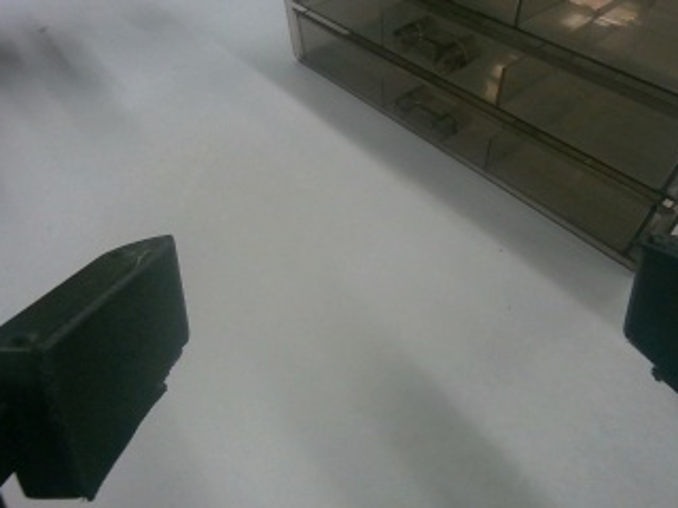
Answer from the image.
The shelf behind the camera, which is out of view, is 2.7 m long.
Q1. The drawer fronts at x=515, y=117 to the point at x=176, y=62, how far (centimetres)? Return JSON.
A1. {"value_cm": 23.3}

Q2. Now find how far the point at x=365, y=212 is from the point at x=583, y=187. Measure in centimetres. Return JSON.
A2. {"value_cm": 9.1}

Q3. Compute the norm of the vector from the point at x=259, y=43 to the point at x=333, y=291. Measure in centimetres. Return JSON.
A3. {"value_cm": 21.7}

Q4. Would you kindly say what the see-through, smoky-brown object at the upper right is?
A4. It appears to be a translucent plastic storage case with divided compartments.

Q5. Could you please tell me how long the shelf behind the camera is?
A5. The shelf behind the camera is 2.7 m long.

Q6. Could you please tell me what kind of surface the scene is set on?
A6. A plain white surface.

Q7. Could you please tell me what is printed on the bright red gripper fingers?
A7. The gripper fingers are actually dark, nearly black, rather than bright red, and no printing is visible on them.

